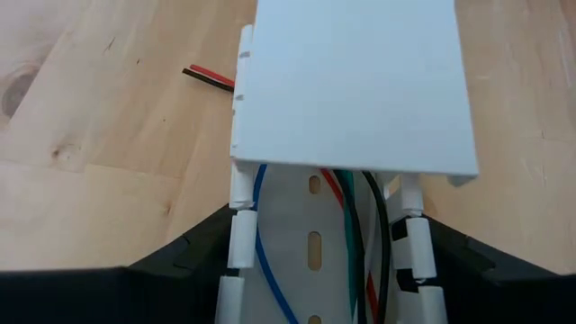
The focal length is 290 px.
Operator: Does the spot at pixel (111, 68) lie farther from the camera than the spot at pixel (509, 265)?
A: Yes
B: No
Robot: A: Yes
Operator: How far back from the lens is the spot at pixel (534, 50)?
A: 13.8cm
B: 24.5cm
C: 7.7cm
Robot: A: 13.8cm
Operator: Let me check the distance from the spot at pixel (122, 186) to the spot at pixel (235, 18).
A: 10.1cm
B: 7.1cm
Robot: A: 10.1cm
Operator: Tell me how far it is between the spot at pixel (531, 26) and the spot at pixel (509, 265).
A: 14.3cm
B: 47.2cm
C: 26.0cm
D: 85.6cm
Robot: A: 14.3cm
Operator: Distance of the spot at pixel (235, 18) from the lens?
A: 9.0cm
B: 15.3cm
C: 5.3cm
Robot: B: 15.3cm
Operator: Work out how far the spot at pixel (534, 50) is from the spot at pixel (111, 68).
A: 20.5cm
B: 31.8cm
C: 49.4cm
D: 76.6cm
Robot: A: 20.5cm
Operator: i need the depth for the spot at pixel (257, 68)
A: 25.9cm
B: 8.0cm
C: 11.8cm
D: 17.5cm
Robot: B: 8.0cm
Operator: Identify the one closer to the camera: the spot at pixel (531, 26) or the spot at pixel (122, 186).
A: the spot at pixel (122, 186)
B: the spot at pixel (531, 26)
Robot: A: the spot at pixel (122, 186)
